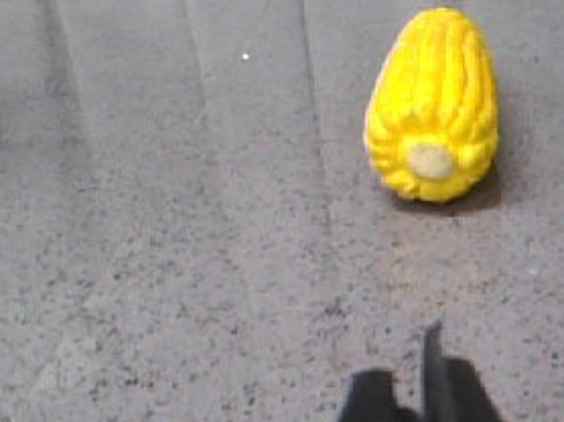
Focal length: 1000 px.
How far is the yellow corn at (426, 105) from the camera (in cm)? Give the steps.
Physical size: about 4.8 cm
Edges: (370, 105), (496, 105)
Size in the image = 496 - 370 = 126 px
Depth = focal length * physical size / size in the image = 1000 * 4.8 / 126 = 38.1 cm
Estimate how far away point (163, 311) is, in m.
0.324
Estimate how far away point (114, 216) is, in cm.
39.3
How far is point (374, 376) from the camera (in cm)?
11.1
